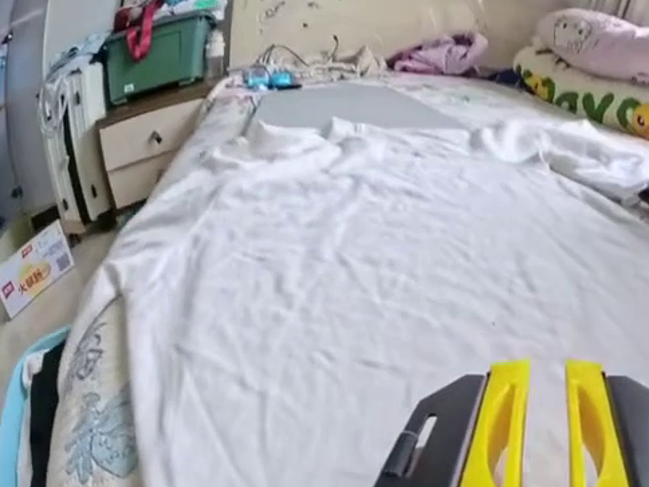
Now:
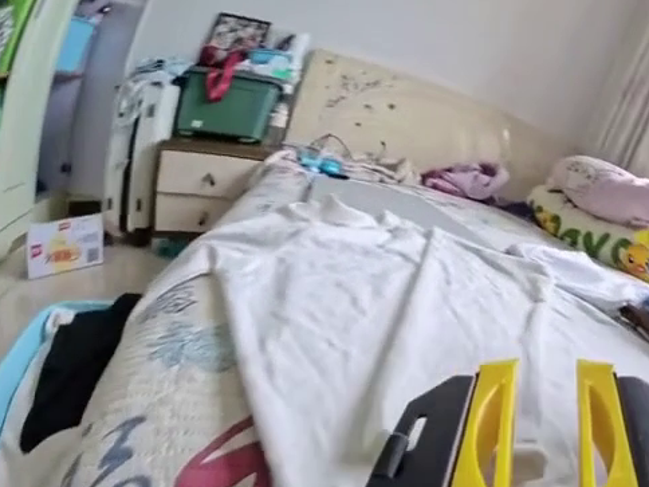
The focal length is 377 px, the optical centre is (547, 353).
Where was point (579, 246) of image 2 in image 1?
[580, 111]
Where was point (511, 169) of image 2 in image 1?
[489, 35]
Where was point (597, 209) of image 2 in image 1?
[595, 68]
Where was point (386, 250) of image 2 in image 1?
[333, 175]
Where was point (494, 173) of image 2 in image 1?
[470, 43]
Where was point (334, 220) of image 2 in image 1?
[267, 153]
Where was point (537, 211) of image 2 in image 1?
[525, 76]
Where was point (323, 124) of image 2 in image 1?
[266, 36]
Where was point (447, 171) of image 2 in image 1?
[415, 49]
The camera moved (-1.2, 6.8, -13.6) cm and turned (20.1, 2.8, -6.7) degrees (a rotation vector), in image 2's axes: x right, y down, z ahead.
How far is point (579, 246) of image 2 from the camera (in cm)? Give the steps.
Same point in image 1: (580, 111)
Lens distortion: too large to triangulate
Depth by eye: about 181.1 cm
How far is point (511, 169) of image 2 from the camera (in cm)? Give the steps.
Same point in image 1: (489, 35)
Lens distortion: too large to triangulate
Depth by eye: about 251.2 cm
